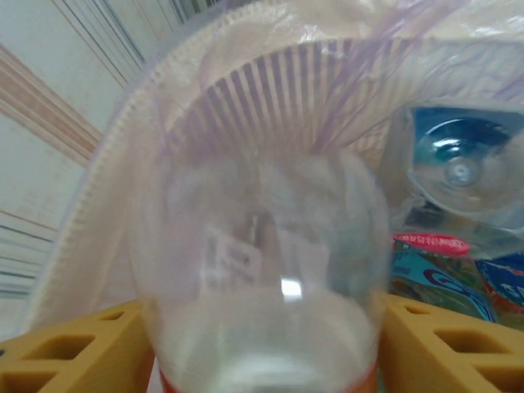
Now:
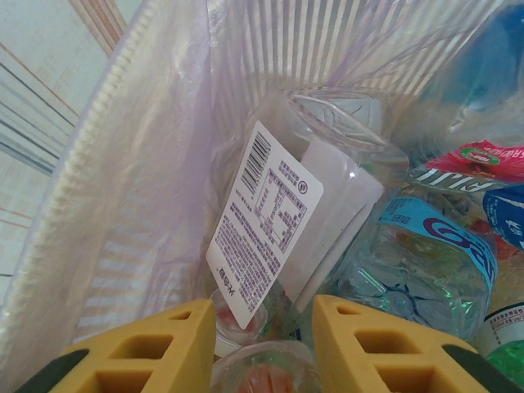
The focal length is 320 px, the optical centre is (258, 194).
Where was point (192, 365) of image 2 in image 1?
on the gripper
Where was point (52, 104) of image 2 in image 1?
[38, 234]
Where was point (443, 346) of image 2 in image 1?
on the gripper
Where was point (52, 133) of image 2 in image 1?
[42, 260]
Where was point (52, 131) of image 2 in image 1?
[41, 258]
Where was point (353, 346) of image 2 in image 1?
on the gripper
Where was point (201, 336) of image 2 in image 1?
on the gripper
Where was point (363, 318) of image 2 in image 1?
on the gripper
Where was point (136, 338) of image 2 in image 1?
on the gripper
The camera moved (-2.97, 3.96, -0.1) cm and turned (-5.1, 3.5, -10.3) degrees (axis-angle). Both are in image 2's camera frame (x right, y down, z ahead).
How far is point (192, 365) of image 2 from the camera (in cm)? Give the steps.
Same point in image 1: it moves with the camera, so can't triangulate
Depth ≈ 6.7 cm
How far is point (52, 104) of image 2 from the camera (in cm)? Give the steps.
Same point in image 1: (38, 234)
Lens distortion: small
Corrected for the turn = (38, 234) rotated by (5.1, -3.5, 10.3) degrees = (7, 163)
Shift in y = 163 - 104 = 59 px
Pixels from centre = 163 - 194 = -31 px
Depth = (focal length * move down - pixels from centre * move ahead) / shift = (320 * 3.96 - (-31) * (-0.1)) / 59 = (1267.2 - 3.1) / 59 = 1264.1 / 59 = 21.4 cm
